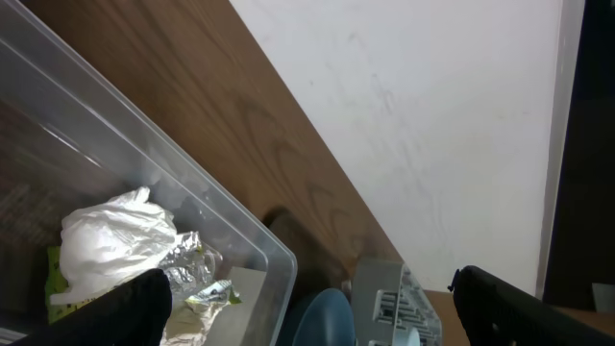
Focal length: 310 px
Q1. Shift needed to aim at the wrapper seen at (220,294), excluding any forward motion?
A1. Left by 7.6 cm; down by 13.9 cm

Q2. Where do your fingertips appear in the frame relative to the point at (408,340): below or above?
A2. Above

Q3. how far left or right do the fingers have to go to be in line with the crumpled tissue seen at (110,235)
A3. Left by 14.8 cm

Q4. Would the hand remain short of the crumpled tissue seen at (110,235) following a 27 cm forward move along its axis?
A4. Nope

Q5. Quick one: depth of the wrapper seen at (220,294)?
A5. 26.8 cm

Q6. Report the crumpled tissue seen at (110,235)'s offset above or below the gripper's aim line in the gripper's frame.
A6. Down by 7.0 cm

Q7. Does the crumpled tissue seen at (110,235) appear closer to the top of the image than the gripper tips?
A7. Yep

